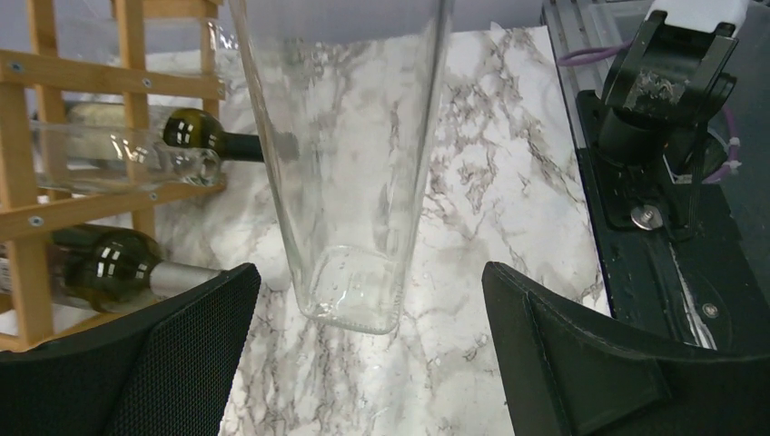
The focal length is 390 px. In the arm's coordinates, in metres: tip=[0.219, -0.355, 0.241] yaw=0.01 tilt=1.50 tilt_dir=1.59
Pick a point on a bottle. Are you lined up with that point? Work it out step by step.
Bottle: pixel (103, 159)
Spot straight below the gripper: (418, 398)
Error right in the picture: about -0.233 m
Error up in the picture: about 0.154 m
Picture right, in the arm's axes = (cos(yaw), sin(yaw)) = (cos(0.01), sin(0.01)) = (1.000, 0.010)
Picture up, in the arm's axes = (-sin(yaw), cos(yaw)) = (-0.010, 1.000)
Move = error right * picture right + error up * picture up = -0.233 * (1.000, 0.010) + 0.154 * (-0.010, 1.000) = (-0.235, 0.152) m
Goal = tip + move = (0.219, -0.355) + (-0.235, 0.152) = (-0.016, -0.203) m
Length of the move = sqrt((-0.235)^2 + 0.152^2) = 0.280 m
Lined up (within 0.02 m)? 0.280 >= 0.02, so no
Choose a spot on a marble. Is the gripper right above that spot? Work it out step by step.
Marble: pixel (327, 381)
Spot straight below the gripper: (418, 398)
Error right in the picture: about -0.079 m
Error up in the picture: about 0.017 m
Picture right, in the arm's axes = (cos(yaw), sin(yaw)) = (cos(0.01), sin(0.01)) = (1.000, 0.010)
Picture up, in the arm's axes = (-sin(yaw), cos(yaw)) = (-0.010, 1.000)
Move = error right * picture right + error up * picture up = -0.079 * (1.000, 0.010) + 0.017 * (-0.010, 1.000) = (-0.079, 0.016) m
Goal = tip + move = (0.219, -0.355) + (-0.079, 0.016) = (0.140, -0.339) m
Length of the move = sqrt((-0.079)^2 + 0.016^2) = 0.081 m
Lined up (within 0.02 m)? 0.081 >= 0.02, so no
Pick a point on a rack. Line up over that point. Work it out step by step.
Rack: pixel (38, 70)
Spot straight below the gripper: (418, 398)
Error right in the picture: about -0.233 m
Error up in the picture: about 0.171 m
Picture right, in the arm's axes = (cos(yaw), sin(yaw)) = (cos(0.01), sin(0.01)) = (1.000, 0.010)
Picture up, in the arm's axes = (-sin(yaw), cos(yaw)) = (-0.010, 1.000)
Move = error right * picture right + error up * picture up = -0.233 * (1.000, 0.010) + 0.171 * (-0.010, 1.000) = (-0.235, 0.169) m
Goal = tip + move = (0.219, -0.355) + (-0.235, 0.169) = (-0.016, -0.186) m
Length of the move = sqrt((-0.235)^2 + 0.169^2) = 0.289 m
Lined up before the move (within 0.02 m)? 0.289 >= 0.02, so no
